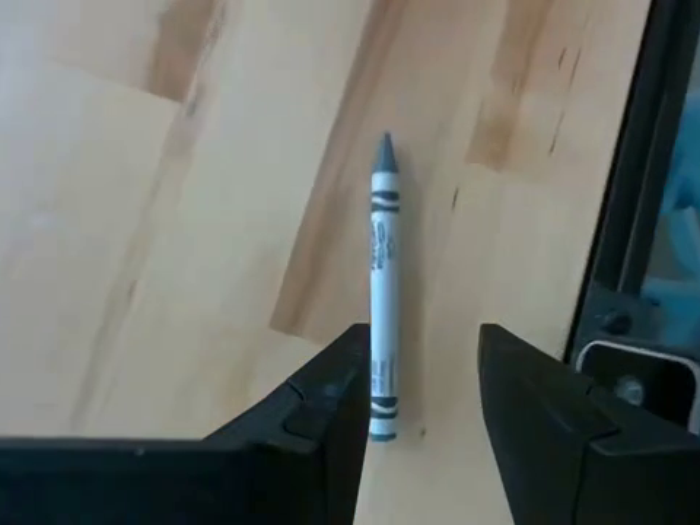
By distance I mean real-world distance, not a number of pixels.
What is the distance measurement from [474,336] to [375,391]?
1.45 inches

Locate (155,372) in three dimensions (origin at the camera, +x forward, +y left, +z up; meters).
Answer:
(0.139, 0.055, -0.031)

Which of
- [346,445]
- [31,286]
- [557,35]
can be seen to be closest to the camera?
[346,445]

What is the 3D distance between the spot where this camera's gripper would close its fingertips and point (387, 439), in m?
0.047

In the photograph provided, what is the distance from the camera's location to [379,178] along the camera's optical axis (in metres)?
0.143

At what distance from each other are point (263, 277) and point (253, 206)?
22mm

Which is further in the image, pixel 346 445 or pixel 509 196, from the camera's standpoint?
pixel 509 196

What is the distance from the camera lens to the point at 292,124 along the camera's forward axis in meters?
0.147

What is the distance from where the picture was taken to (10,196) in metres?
0.138

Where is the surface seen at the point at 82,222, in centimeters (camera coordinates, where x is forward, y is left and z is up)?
(13.9, 7.5, 1.1)

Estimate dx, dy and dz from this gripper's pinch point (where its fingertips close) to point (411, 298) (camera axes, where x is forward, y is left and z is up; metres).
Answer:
(0.039, -0.001, 0.009)

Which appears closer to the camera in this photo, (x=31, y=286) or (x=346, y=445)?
(x=346, y=445)

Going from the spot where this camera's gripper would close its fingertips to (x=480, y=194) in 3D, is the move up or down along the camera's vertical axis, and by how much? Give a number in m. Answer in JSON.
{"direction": "up", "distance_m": 0.042}

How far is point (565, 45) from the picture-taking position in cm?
15.8

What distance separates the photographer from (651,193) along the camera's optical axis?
0.158 m

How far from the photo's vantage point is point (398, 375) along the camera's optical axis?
145 millimetres

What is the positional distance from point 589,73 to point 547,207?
0.167 feet

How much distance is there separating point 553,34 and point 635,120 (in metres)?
0.042

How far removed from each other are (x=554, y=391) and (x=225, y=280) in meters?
0.100

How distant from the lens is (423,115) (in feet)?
0.496

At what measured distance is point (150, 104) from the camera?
14.3cm

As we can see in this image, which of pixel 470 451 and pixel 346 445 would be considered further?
pixel 470 451

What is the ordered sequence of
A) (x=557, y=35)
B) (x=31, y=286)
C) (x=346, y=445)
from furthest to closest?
(x=557, y=35) > (x=31, y=286) > (x=346, y=445)

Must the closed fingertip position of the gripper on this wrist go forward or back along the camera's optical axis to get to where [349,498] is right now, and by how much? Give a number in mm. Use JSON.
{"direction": "back", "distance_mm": 34}

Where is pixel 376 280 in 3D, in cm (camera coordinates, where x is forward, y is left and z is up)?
(14.1, -0.8, -0.5)

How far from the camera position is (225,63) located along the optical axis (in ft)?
0.479

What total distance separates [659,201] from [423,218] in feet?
0.286
